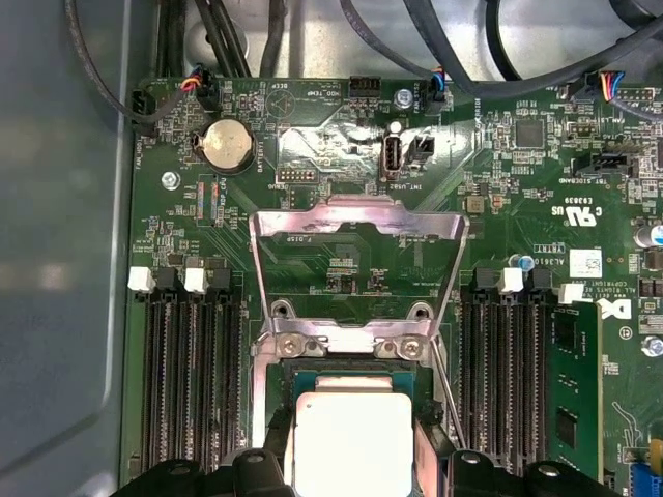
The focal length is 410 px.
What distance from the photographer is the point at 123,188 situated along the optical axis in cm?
16.4

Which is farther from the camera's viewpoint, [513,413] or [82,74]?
[513,413]

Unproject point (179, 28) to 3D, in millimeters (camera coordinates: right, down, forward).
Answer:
(-69, -104, 187)

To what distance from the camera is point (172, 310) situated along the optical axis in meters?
0.16

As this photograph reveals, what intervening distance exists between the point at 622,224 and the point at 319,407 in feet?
0.46

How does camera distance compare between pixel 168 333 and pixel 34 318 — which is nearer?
pixel 34 318

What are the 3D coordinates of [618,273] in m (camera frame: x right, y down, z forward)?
(0.117, 0.008, 0.164)

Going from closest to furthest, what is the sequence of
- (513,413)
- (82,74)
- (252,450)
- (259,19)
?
(252,450) → (82,74) → (513,413) → (259,19)

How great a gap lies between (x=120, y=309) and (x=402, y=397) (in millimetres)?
114

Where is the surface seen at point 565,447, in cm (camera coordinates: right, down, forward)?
(8.5, 7.0, 14.6)

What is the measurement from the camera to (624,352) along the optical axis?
0.16 metres

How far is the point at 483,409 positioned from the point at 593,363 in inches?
1.76

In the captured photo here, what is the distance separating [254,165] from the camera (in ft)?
0.55

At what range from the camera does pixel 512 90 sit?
15.8cm

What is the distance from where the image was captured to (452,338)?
6.38 inches

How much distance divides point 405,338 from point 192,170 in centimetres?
10.9

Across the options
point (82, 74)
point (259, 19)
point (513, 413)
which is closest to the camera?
point (82, 74)

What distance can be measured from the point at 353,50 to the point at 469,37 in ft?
0.17

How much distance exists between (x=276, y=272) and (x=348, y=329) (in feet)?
0.12

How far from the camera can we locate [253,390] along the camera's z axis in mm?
161

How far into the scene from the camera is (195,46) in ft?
0.61

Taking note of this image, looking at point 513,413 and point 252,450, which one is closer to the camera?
point 252,450

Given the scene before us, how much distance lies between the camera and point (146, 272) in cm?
14.8
